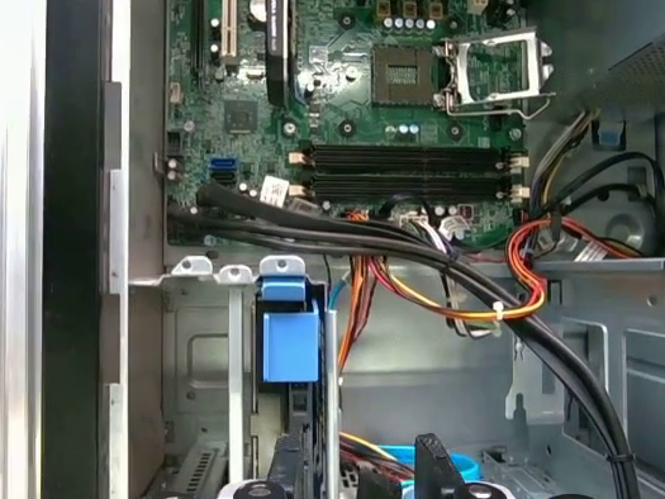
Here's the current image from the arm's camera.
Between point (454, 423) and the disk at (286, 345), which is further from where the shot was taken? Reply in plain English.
I think point (454, 423).
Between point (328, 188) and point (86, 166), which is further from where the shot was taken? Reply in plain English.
I think point (328, 188).
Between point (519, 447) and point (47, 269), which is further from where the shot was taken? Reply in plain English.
I think point (519, 447).
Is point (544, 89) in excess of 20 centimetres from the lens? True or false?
true
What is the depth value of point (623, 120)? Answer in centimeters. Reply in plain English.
I'd say 36.7 centimetres.
